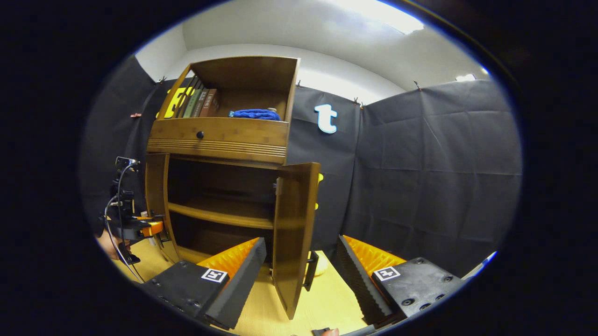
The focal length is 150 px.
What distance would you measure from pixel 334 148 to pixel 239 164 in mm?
823

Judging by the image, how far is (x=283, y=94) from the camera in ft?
2.789

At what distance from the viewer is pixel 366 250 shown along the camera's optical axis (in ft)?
0.325

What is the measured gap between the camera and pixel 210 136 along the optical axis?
0.404 meters

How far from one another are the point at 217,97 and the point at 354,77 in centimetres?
136.6

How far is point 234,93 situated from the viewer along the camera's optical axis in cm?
78.0

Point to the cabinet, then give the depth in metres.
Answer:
(219, 135), 0.408 metres

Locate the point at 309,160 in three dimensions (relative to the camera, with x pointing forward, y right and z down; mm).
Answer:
(1053, 71, -91)

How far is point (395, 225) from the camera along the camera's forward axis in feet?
2.242

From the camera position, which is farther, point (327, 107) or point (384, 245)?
point (327, 107)

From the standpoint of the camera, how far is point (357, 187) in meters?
1.071

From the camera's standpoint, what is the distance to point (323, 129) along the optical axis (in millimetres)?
1083

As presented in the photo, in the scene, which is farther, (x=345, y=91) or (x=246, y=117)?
(x=345, y=91)

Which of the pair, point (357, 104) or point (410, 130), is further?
point (357, 104)

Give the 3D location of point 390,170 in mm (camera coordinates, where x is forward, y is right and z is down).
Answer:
(824, 570, -11)

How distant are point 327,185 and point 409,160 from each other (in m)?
0.610

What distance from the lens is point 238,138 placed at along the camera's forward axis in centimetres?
41.9

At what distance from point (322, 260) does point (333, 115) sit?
1161 mm
